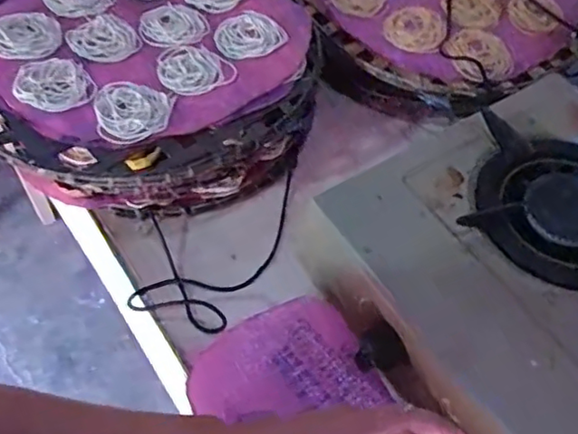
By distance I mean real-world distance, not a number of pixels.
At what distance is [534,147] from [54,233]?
153.4cm

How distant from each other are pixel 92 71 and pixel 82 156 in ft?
0.389

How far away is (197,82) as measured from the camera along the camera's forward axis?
672 millimetres

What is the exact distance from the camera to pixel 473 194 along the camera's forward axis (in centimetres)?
60.2

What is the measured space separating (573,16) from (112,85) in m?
0.607

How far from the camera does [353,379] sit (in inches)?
21.80

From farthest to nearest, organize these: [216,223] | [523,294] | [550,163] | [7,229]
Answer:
[7,229] > [216,223] > [550,163] > [523,294]

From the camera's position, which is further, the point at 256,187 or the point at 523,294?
the point at 256,187

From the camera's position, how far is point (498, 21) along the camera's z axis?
2.570 ft

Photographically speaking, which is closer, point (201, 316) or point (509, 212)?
point (509, 212)

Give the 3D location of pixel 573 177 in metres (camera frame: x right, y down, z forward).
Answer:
(0.282, -0.040, 0.614)

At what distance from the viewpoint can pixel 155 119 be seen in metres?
0.640

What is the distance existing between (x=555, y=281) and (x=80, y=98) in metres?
0.502

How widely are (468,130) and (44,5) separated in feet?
1.764

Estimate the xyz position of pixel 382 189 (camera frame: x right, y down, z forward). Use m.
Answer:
(0.088, -0.026, 0.584)

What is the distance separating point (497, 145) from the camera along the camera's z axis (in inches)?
25.01

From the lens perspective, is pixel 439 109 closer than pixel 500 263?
No

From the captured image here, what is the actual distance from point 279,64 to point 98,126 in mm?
209

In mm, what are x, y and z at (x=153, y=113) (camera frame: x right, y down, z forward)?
(-139, -106, 643)

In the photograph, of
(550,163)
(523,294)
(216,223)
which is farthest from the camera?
(216,223)

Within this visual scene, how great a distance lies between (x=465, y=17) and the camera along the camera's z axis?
782 millimetres

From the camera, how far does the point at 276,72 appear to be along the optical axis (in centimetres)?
68.9

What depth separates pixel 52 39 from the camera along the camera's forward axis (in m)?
0.719
